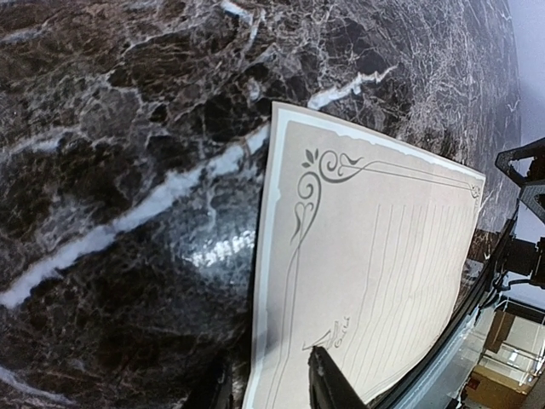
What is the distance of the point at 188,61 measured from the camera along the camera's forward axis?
0.069 metres

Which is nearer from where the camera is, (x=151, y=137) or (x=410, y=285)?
(x=151, y=137)

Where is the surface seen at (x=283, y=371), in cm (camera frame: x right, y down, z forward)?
(0.7, 7.0, 11.0)

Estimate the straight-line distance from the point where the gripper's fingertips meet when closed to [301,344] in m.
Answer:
0.025

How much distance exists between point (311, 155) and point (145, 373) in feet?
0.297

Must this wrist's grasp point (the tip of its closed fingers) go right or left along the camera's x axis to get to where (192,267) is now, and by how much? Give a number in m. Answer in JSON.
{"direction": "left", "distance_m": 0.023}

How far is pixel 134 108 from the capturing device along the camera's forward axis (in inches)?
2.51

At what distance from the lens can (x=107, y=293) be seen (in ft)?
0.221

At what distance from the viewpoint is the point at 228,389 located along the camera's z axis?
87 mm

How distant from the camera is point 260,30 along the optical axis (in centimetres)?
7.8

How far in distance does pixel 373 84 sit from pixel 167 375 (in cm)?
13.7

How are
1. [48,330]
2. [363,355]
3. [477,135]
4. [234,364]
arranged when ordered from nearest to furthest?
1. [48,330]
2. [234,364]
3. [363,355]
4. [477,135]

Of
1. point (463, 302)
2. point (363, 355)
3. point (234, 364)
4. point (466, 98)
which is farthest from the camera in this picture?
point (463, 302)

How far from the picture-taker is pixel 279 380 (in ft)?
0.363

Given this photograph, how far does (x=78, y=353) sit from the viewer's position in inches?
2.51

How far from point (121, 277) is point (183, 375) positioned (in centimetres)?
4.3

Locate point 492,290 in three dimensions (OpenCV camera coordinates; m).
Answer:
(0.400, 0.150, 0.392)

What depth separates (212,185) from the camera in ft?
0.262

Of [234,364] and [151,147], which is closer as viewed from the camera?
[151,147]

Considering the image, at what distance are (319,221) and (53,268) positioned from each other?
0.288 feet

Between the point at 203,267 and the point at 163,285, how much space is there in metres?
0.013

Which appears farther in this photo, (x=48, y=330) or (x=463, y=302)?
(x=463, y=302)

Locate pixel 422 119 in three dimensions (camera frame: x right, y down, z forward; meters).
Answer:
(0.088, -0.048, 0.143)

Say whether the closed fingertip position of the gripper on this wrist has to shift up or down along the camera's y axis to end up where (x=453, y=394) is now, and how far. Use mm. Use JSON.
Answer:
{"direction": "down", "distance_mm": 422}

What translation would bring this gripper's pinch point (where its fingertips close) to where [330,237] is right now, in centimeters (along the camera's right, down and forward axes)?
(2.3, -4.2, 1.9)

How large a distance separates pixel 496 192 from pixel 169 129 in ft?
1.312

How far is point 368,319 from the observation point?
0.144 m
